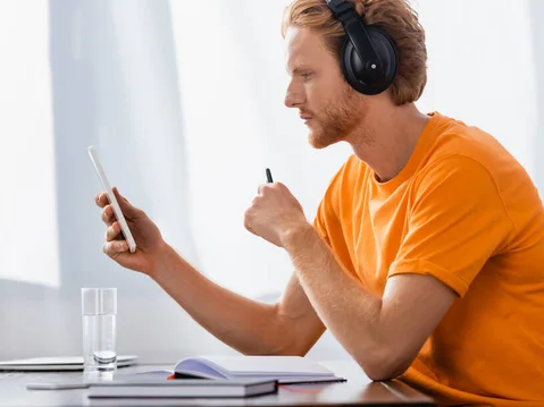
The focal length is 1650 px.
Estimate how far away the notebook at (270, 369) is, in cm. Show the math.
Edges: (173, 369), (330, 370)
Actual span ≈ 21.5 cm
Span in the image = √((330 - 173)² + (370 - 369)²) = 157 px
Distance from the camera = focal length × actual span / span in the image = 1650 × 21.5 / 157 = 226.0 cm
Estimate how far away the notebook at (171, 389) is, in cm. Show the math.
Edges: (89, 388), (276, 388)
Actual span ≈ 23.8 cm
Span in the image = 276 - 89 = 187 px
Distance from the camera = focal length × actual span / span in the image = 1650 × 23.8 / 187 = 210.0 cm
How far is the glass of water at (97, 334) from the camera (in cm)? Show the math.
Edges: (99, 287), (99, 378)
Actual span ≈ 13.9 cm
Span in the image = 378 - 287 = 91 px
Distance from the camera = focal length × actual span / span in the image = 1650 × 13.9 / 91 = 252.0 cm
